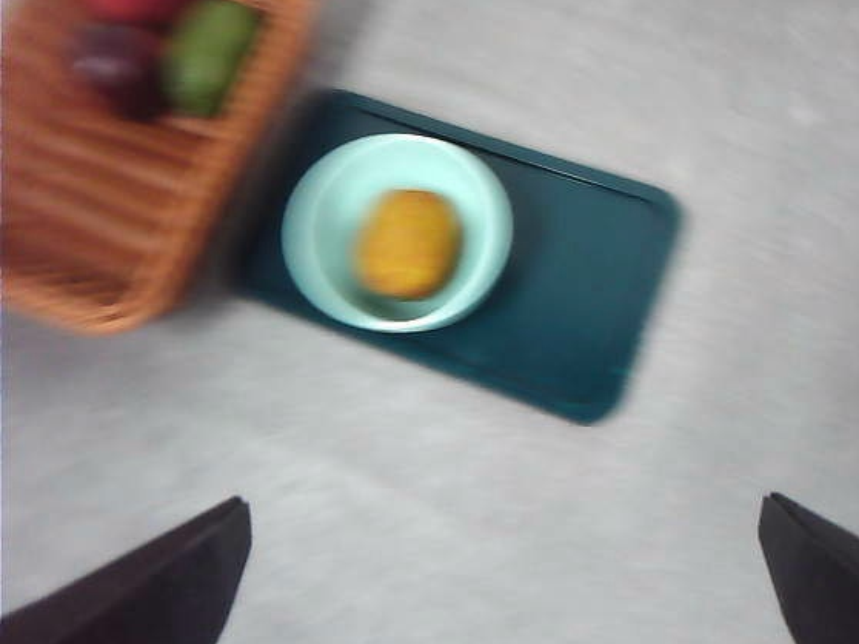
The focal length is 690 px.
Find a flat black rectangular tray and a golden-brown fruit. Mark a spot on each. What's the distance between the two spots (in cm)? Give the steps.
Flat black rectangular tray: at (568, 307), depth ≈ 43.3 cm
Golden-brown fruit: at (410, 242), depth ≈ 39.8 cm
Gap in the image plane ≈ 10.1 cm
Depth gap = 43.3 - 39.8 = 3.5 cm
Distance = √(gap in the image plane² + depth gap²) = √(10.1² + 3.5²) = 10.7 cm
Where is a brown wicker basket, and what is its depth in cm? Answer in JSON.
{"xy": [110, 197], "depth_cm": 46.8}
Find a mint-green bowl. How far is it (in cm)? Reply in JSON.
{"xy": [324, 230], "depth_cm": 40.9}
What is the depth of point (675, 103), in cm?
46.9
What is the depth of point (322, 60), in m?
0.495
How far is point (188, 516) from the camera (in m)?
0.416
